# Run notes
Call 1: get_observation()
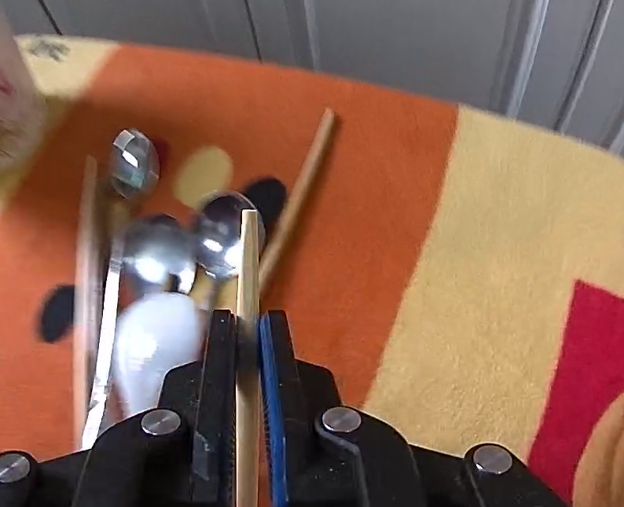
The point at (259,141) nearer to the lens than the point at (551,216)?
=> no
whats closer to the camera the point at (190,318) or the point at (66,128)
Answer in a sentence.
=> The point at (190,318) is closer.
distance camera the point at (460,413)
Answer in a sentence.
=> The depth is 20.4 cm.
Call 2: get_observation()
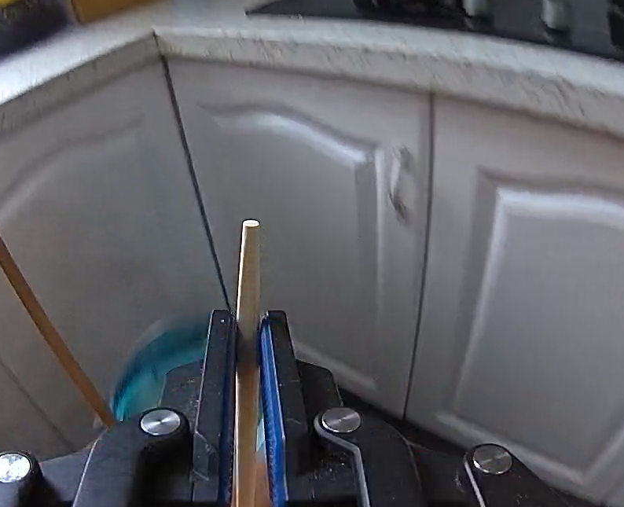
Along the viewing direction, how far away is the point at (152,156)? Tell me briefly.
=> Depth: 77.2 cm.
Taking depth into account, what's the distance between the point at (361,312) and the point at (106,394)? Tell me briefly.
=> ~51.9 cm
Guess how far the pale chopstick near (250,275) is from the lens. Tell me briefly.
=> Around 11.4 cm.
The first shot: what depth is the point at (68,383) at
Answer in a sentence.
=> Its depth is about 22.1 cm.
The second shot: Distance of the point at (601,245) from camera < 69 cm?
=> yes
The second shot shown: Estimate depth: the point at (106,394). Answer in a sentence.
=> I'd say 86.9 cm.
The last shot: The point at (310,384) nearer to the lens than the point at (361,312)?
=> yes
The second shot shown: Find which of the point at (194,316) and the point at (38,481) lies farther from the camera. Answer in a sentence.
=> The point at (194,316) is the farther one.
